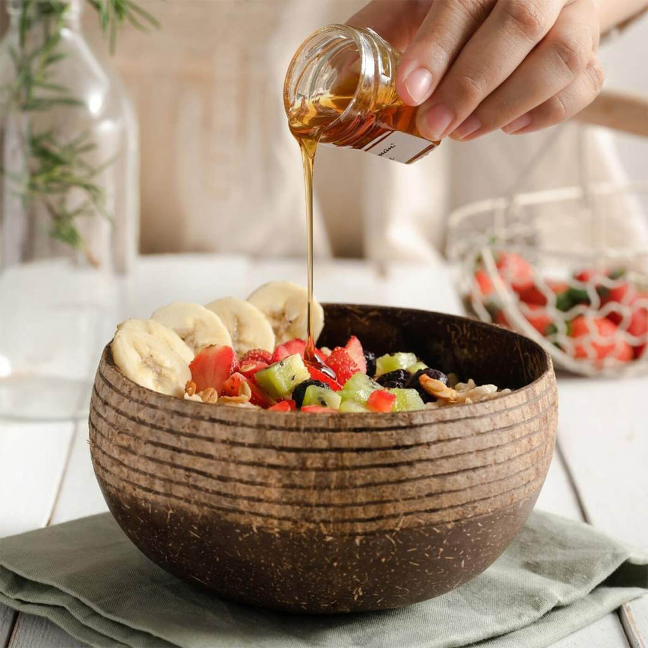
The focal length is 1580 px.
How far into the scene is the spot at pixel (82,261), counting from the camera (centimeters)? Approx. 70.1 cm.
Is it the coconut shell bowl at (335,476) or the banana slice at (194,324) that's closer to the camera? The coconut shell bowl.
Of the glass bottle at (351,95) and the spot at pixel (577,431), which one is farther from the camera? The spot at pixel (577,431).
What's the distance to the diced kiwi at (282,377) from the camera position (centimeters)? Approx. 48.7 cm.
What's the range from the camera to the spot at pixel (438,128) (centimeters)? Approx. 49.8 cm.
What's the depth to the spot at pixel (13,218) (centimeters)? Approx. 68.0 cm.
Please give distance of the diced kiwi at (282,377) from the spot at pixel (577,431). In centimeters, please. Approx. 22.2 cm.
distance from the banana slice at (194,324) to the glass bottle at (351,95) (centimeters)? Approx. 9.2 cm.
